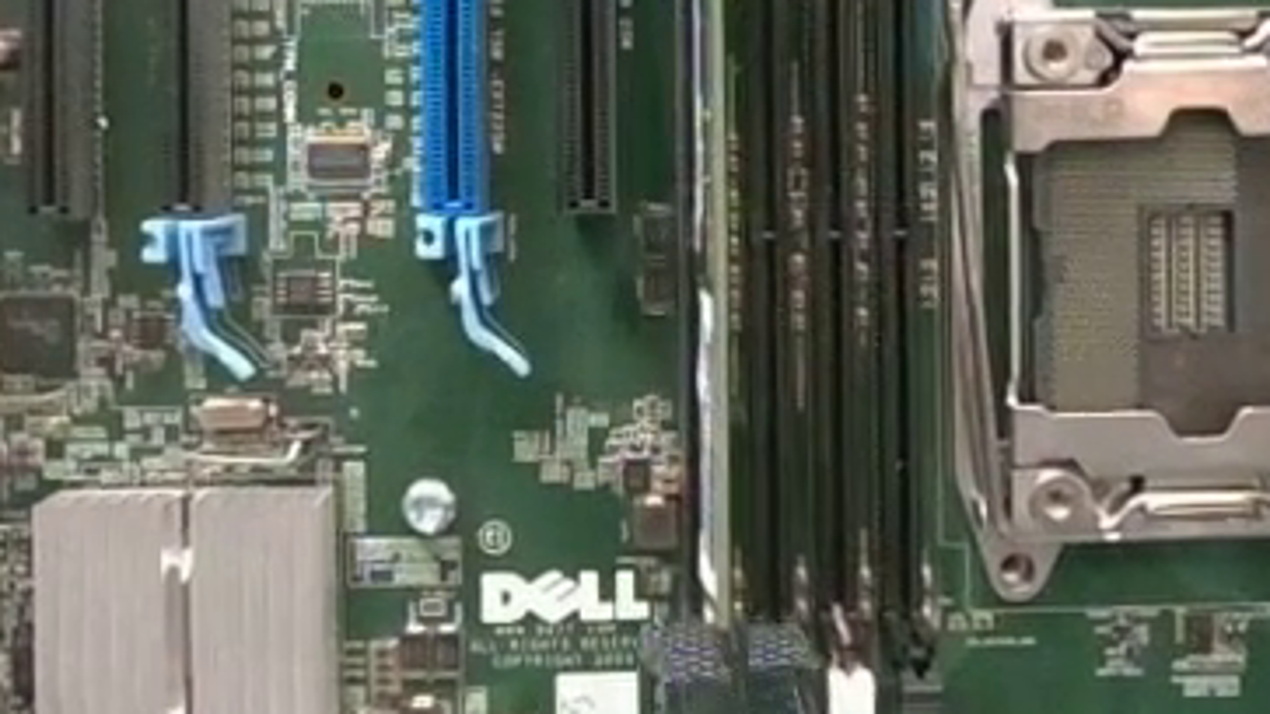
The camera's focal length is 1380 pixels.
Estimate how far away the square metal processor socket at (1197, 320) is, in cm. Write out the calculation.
Actual size ≈ 8.4 cm
Edges: (1191, 8), (1202, 536)
Apparent size = √((1202 − 1191)² + (536 − 8)²) = 528 px
Distance = focal length × actual size / apparent size = 1380 × 8.4 / 528 = 22.0 cm
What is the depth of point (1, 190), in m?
0.22
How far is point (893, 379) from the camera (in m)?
0.22
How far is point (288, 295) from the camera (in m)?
0.22
